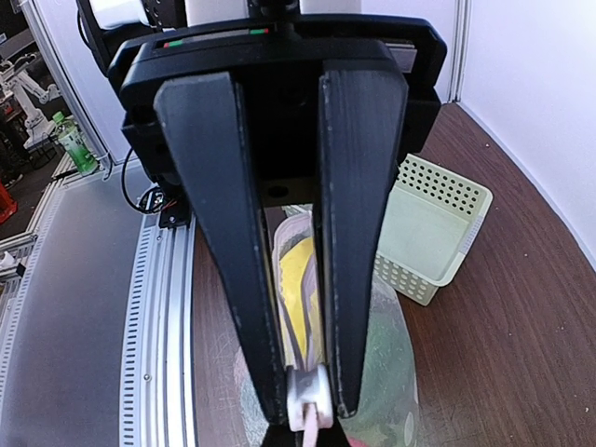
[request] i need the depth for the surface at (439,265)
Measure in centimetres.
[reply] The surface at (439,265) sits about 46.4cm away.
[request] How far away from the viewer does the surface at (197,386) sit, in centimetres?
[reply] 38.9cm from the camera.
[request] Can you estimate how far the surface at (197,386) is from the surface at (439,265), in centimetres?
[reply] It comes to 40.6cm.
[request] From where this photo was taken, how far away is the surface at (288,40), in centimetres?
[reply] It's about 6.8cm away.
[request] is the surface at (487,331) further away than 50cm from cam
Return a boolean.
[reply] false
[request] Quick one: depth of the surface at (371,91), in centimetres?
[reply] It's 6.2cm away.
